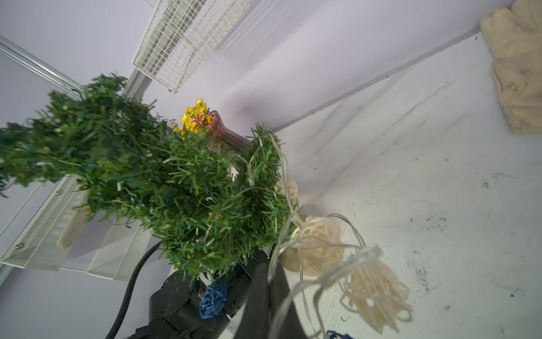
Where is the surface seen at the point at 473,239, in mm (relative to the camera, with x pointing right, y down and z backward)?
(259, 86, -238)

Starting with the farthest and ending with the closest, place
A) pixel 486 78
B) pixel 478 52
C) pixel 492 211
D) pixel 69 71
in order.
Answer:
1. pixel 69 71
2. pixel 478 52
3. pixel 486 78
4. pixel 492 211

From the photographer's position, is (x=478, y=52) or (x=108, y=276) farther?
(x=108, y=276)

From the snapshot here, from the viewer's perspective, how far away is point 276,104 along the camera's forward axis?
59.6 centimetres

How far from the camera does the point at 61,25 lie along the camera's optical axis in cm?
48.5

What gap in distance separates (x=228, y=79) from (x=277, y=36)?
183mm

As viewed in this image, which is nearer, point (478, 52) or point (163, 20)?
point (478, 52)

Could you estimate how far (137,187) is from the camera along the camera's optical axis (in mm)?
166

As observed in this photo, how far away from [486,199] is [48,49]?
3.387ft

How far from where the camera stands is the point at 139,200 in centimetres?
16.5

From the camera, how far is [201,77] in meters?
0.563

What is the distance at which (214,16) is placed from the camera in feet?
1.335

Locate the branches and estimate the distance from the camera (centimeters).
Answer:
(146,176), 17.0 centimeters

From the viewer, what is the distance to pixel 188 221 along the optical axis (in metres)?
0.179

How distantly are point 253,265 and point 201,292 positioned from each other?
0.086 m

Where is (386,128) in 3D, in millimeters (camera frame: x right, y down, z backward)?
(240, -72, -385)

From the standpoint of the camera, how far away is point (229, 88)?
578 millimetres

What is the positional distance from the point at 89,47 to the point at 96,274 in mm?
585
